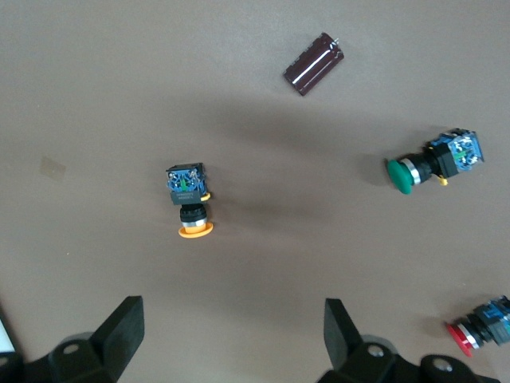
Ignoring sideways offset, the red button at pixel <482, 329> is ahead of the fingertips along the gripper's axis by 7.2 in.
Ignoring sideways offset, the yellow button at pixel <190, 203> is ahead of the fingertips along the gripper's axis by 6.9 in.
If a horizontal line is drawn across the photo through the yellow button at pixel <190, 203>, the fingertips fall below it.
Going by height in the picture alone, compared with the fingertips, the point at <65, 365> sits lower.
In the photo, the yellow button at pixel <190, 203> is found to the left of the gripper.
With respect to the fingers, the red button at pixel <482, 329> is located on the right.
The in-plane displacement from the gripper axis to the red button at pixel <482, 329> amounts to 11.0 in to the right and 4.9 in down.
